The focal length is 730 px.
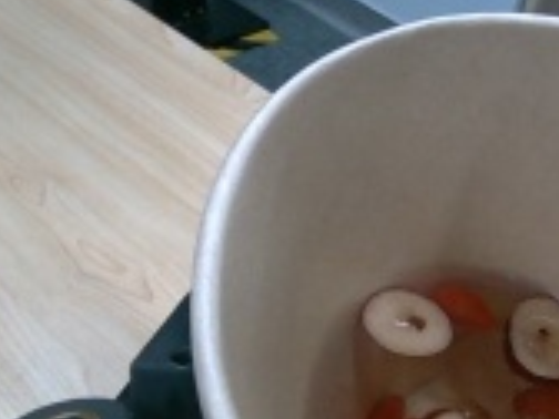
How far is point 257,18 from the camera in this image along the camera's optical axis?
6.056ft

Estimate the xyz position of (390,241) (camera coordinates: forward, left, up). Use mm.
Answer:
(116, -18, -5)

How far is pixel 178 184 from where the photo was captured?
47.8cm

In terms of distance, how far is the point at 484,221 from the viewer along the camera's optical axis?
0.391 feet

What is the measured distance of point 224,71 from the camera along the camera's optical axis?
580mm

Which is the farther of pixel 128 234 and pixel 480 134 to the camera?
pixel 128 234

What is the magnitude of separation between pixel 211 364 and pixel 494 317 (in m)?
0.068

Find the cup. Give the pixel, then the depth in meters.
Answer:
(544,151), 0.105 meters

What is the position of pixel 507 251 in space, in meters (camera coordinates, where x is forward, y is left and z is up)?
(0.122, -0.040, -0.007)

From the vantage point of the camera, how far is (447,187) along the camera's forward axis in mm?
114

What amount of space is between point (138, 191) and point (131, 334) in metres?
0.110

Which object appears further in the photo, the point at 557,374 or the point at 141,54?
the point at 141,54

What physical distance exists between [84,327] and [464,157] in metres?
0.316

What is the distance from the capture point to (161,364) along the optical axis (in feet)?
0.255

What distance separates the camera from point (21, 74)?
1.824ft

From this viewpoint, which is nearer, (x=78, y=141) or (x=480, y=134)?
(x=480, y=134)

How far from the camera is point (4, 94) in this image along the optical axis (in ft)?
1.761

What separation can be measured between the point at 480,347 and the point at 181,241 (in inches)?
13.35
